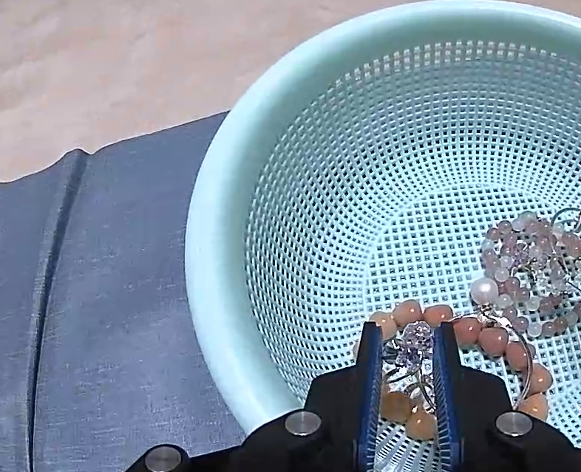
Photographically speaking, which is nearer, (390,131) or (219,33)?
(390,131)

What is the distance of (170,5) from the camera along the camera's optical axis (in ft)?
1.256

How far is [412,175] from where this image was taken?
0.205 m

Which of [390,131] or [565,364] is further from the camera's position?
[390,131]

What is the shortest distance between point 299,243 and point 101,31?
13.76 inches

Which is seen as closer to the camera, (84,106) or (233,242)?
(233,242)

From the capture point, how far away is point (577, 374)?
150 millimetres

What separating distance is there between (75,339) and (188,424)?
0.243 ft

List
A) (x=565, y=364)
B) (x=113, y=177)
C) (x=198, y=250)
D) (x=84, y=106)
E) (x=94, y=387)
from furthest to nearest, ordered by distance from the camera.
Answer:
1. (x=84, y=106)
2. (x=113, y=177)
3. (x=94, y=387)
4. (x=565, y=364)
5. (x=198, y=250)

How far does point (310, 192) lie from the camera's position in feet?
0.577

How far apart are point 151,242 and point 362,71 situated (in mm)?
131

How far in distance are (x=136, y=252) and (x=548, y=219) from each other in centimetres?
20.1

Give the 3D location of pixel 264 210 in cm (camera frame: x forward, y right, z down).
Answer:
(15.2, -0.9, -0.8)

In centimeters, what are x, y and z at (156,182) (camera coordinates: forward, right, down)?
(24.6, -7.6, -2.8)

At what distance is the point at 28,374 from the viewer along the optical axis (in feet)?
0.632

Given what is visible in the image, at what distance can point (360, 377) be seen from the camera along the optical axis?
0.097 meters

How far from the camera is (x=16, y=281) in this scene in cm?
22.6

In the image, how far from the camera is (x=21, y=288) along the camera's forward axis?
22.3 centimetres

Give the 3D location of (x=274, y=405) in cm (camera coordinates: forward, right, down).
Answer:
(10.0, -0.5, 3.9)

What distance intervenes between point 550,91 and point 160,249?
20.0 centimetres

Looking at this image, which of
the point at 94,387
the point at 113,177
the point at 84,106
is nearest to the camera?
the point at 94,387

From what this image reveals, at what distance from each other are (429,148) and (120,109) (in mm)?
214

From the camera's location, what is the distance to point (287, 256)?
0.538 ft
